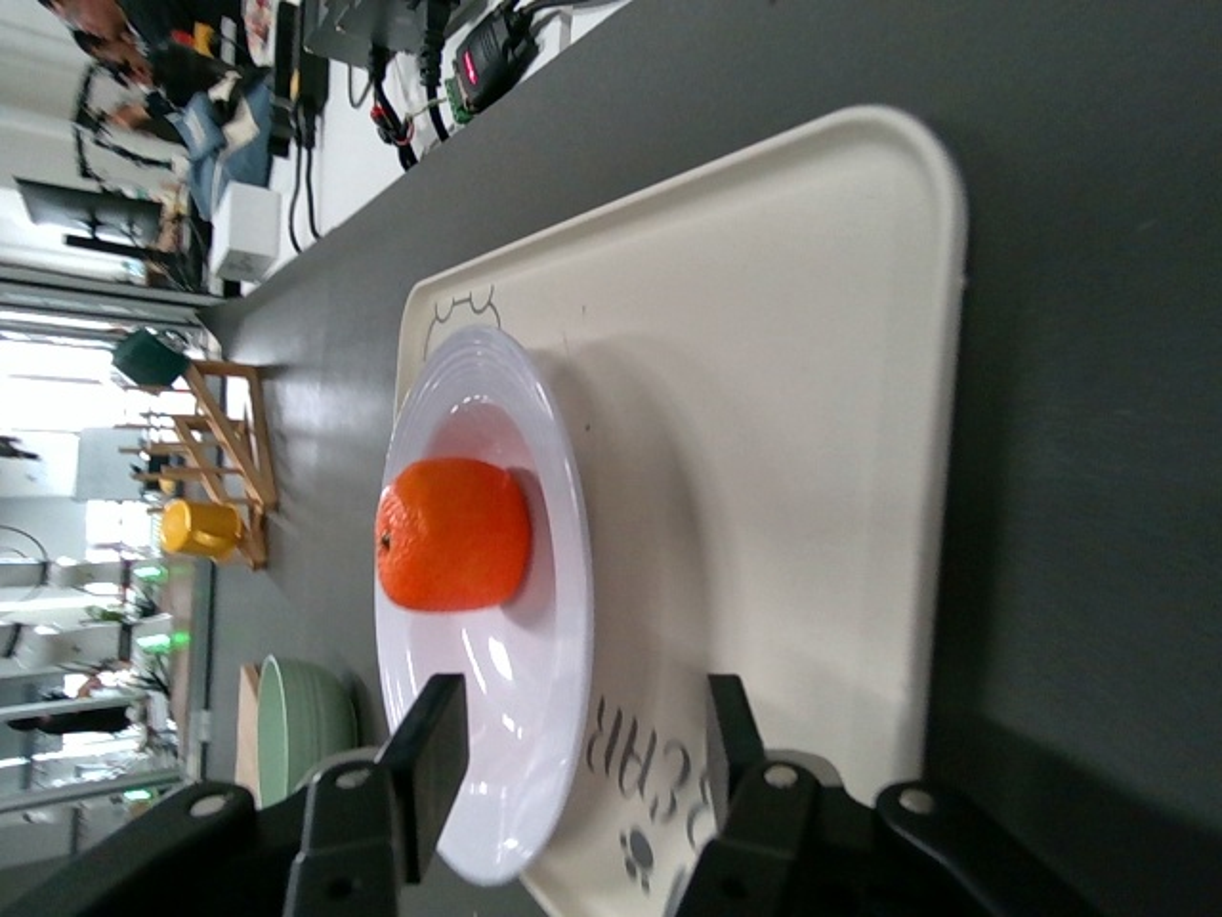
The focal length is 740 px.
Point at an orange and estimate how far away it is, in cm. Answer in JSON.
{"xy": [451, 533], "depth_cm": 29.3}
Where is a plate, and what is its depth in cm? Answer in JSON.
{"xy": [482, 402], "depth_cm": 30.6}
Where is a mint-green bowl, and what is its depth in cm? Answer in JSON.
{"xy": [308, 721], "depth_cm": 52.5}
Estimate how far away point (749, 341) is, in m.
0.220
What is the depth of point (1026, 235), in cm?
15.6
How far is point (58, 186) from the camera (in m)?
2.148
